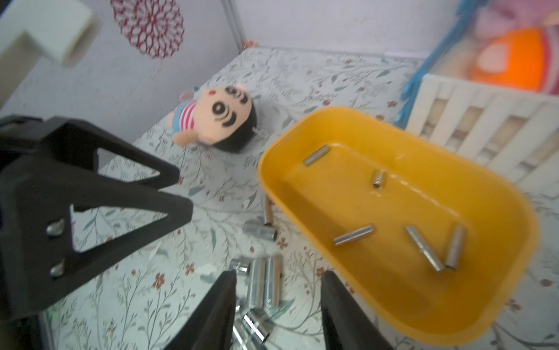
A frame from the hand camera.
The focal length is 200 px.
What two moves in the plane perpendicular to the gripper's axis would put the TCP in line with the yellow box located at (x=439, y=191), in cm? 19.0cm right; 3.4cm down
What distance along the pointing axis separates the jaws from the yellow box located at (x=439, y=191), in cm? 13.4cm
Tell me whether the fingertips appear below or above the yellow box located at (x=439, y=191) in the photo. below
